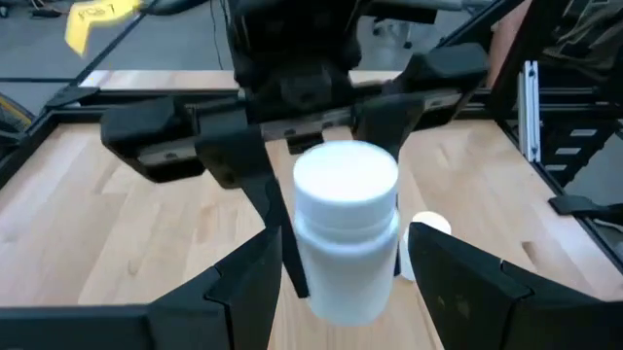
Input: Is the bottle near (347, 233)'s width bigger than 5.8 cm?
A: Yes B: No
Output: B
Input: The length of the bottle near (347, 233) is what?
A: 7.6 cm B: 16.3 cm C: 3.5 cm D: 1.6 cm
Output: A
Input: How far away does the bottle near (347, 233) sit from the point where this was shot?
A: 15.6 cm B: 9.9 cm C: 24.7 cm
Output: B
